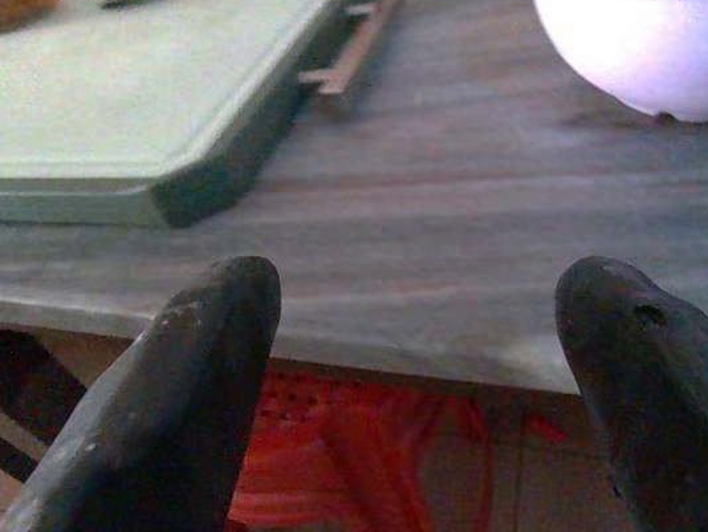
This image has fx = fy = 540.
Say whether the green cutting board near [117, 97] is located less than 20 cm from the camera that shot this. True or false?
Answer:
false
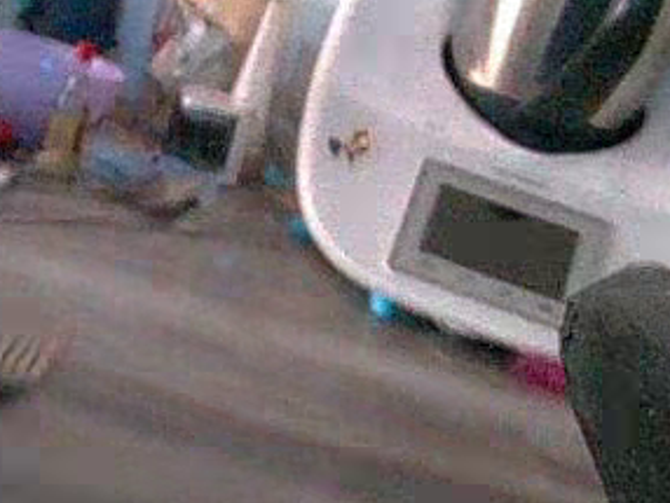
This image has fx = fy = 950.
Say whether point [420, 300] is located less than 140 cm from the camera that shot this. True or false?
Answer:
true
